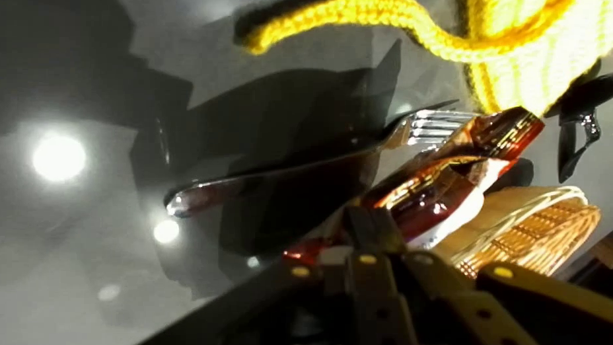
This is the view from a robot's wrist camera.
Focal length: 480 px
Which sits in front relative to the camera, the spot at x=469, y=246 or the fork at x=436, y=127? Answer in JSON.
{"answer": "fork at x=436, y=127"}
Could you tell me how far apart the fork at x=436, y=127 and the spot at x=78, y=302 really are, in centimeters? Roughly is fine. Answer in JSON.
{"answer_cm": 23}
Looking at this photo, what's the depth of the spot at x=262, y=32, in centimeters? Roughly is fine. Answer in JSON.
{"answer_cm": 19}
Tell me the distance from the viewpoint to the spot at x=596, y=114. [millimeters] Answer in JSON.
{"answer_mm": 470}
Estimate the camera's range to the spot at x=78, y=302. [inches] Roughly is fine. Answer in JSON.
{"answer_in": 10}
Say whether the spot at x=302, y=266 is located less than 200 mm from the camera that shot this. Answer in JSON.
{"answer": true}
